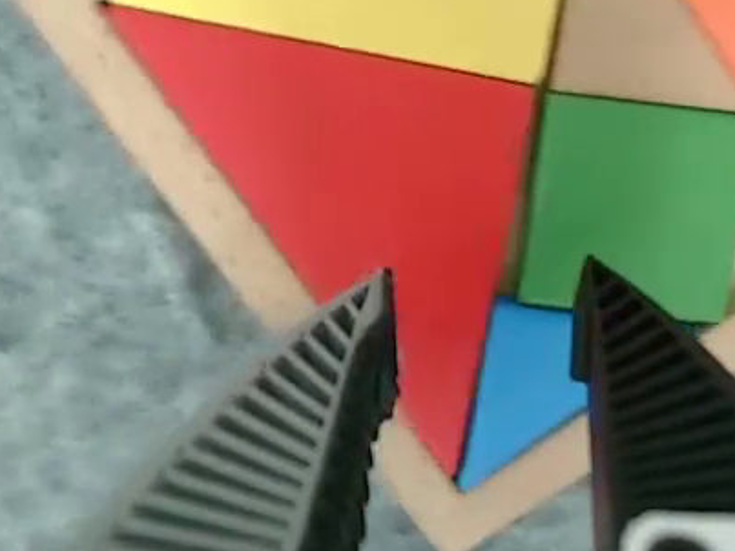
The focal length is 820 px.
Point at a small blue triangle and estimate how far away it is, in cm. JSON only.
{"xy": [522, 385], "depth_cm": 14.4}
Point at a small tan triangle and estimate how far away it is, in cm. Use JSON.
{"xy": [635, 30], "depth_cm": 13.4}
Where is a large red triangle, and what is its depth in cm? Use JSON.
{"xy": [331, 146], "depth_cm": 13.5}
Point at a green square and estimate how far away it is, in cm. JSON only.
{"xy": [650, 203], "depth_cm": 13.8}
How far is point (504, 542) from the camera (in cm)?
15.5
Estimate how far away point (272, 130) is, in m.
0.14
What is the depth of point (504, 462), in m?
0.15
